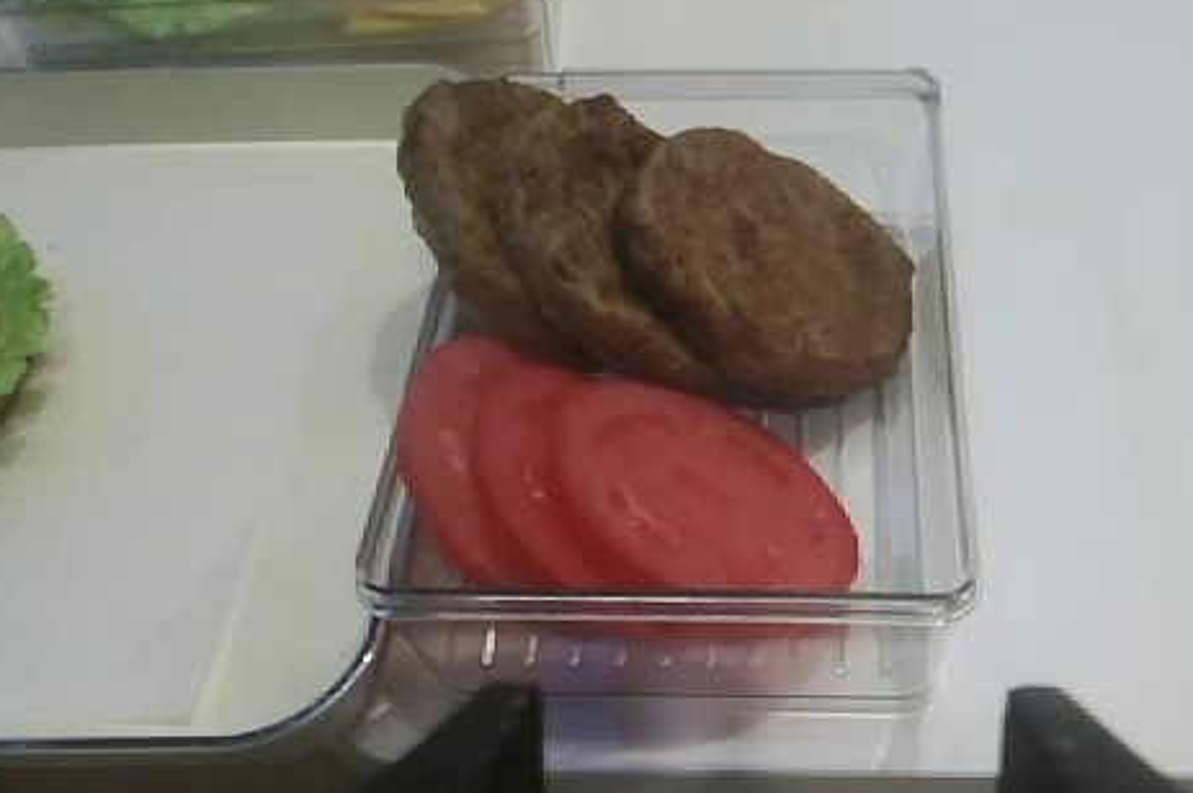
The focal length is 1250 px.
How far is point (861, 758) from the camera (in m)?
0.295
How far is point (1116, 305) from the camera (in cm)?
38.7
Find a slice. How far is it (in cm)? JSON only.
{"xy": [678, 487], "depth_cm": 30.0}
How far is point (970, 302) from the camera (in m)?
0.390
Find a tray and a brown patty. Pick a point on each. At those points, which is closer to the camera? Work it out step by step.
Tray: at (158, 186), depth ~ 42.6 cm
Brown patty: at (748, 248), depth ~ 34.4 cm
Depths: 34.4 < 42.6
Closer: brown patty
